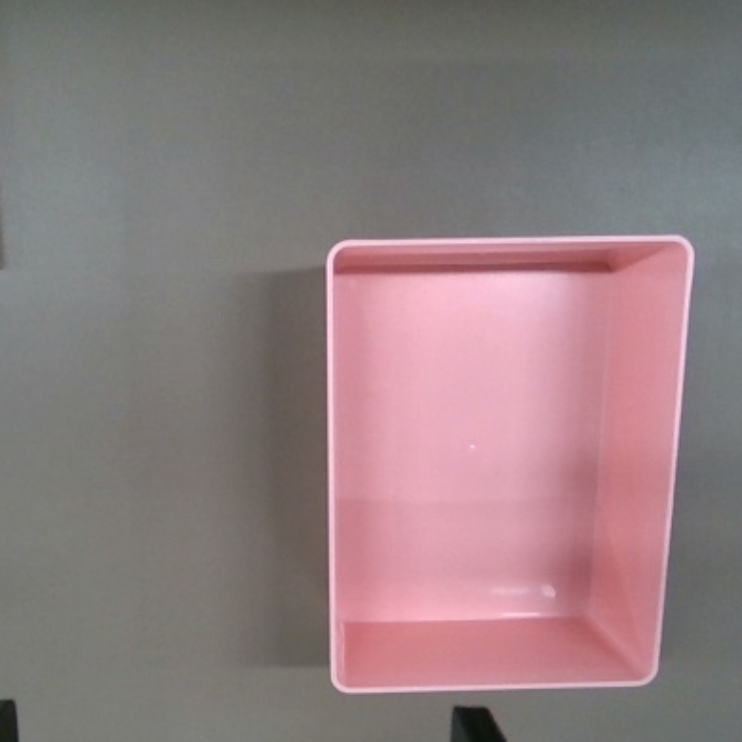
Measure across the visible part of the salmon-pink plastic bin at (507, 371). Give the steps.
Actual size ≈ 25.5 cm
Edges: (330, 465), (675, 462)
Size in pixels = √((675 − 330)² + (465 − 462)²) = 345 px
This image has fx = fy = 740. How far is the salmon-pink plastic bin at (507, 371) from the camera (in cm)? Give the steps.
Distance = focal length × actual size / size in pixels = 740 × 25.5 / 345 = 54.7 cm
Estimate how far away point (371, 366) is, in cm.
58.8
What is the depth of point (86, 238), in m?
0.570
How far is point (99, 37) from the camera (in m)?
0.540
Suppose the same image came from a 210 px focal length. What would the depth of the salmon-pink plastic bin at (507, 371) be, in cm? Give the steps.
Distance = focal length × actual size / size in pixels = 210 × 25.5 / 345 = 15.5 cm
